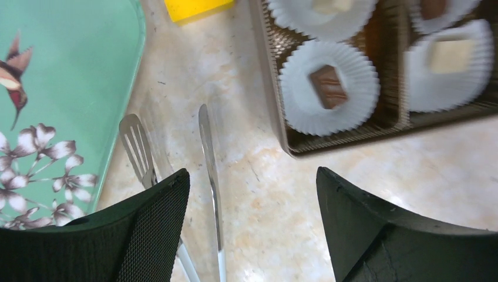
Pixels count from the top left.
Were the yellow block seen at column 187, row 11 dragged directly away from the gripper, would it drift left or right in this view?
left

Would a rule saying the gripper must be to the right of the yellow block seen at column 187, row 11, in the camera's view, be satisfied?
yes

